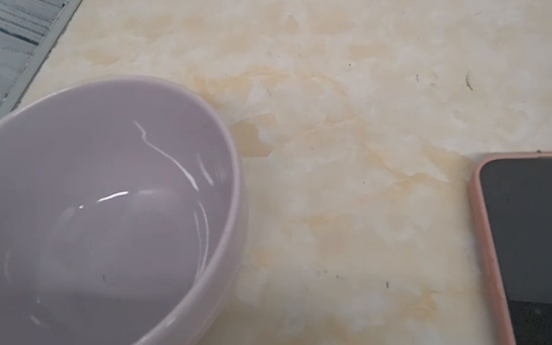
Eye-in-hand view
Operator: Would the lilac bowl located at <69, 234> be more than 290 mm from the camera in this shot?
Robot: No.
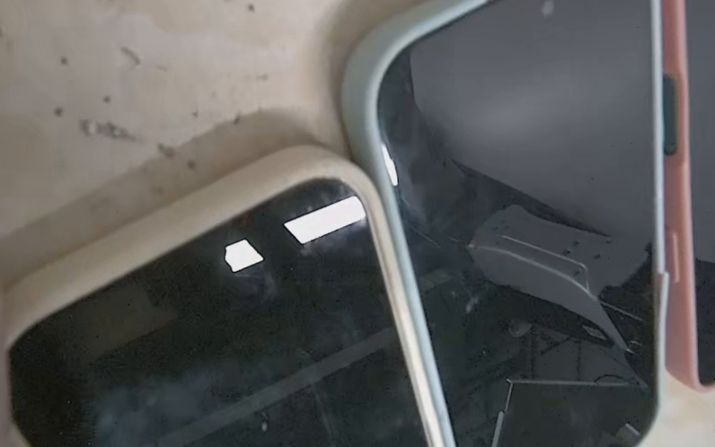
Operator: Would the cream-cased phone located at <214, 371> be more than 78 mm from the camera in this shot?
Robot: Yes.
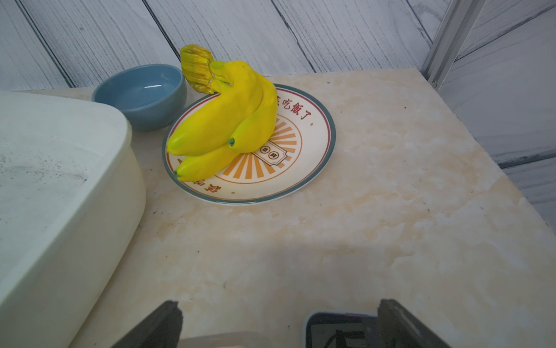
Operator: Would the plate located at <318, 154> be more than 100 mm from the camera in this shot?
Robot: Yes.
